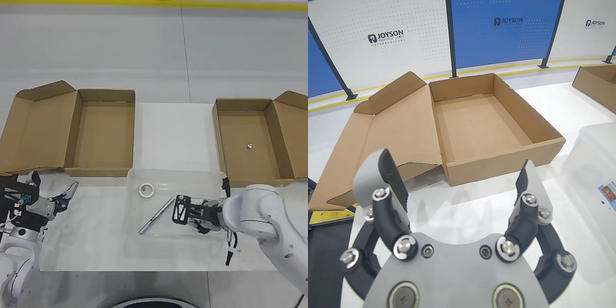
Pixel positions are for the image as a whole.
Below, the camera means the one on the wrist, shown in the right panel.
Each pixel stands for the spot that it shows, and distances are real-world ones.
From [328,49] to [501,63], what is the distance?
201.5 cm

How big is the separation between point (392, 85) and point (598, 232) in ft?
1.843

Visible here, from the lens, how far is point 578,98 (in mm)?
444

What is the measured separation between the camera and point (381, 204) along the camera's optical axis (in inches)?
2.96

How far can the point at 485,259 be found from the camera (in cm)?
5.9

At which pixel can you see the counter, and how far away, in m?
(469,210), 0.240 m

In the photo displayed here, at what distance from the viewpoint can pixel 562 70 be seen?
1.970 metres

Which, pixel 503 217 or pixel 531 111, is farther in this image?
pixel 531 111

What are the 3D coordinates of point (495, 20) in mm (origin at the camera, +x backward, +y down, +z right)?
(-1529, -1516, 380)

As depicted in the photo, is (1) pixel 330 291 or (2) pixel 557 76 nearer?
(1) pixel 330 291

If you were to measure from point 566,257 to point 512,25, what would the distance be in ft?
7.507

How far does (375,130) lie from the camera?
1.215 feet

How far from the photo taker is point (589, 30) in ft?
6.043

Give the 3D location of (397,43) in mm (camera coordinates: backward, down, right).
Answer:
(-1394, -1184, -687)

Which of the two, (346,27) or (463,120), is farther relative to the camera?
(346,27)

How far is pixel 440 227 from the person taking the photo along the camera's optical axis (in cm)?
22.2

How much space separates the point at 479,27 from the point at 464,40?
217 mm

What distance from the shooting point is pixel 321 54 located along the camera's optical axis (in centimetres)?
117.8
